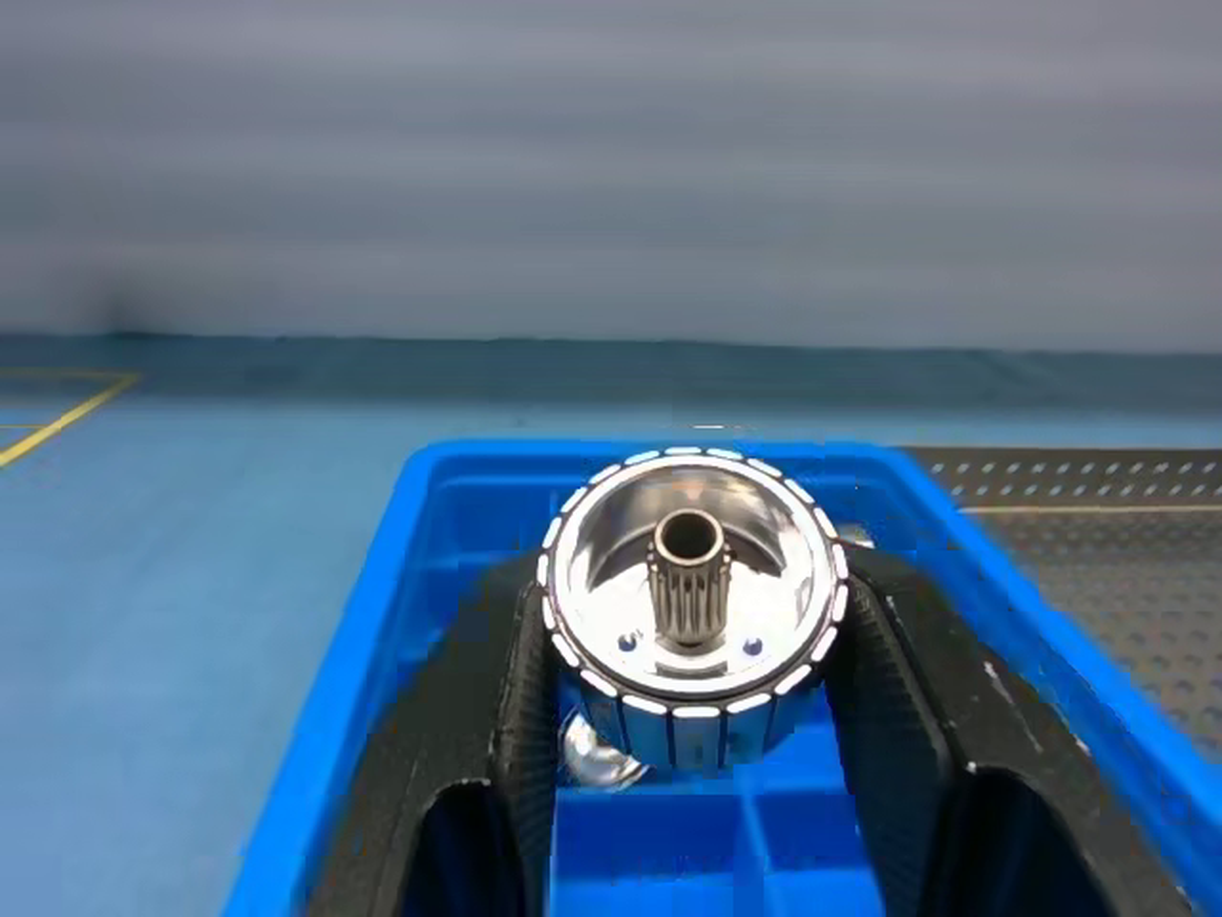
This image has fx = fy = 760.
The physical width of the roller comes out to 0.033 m.
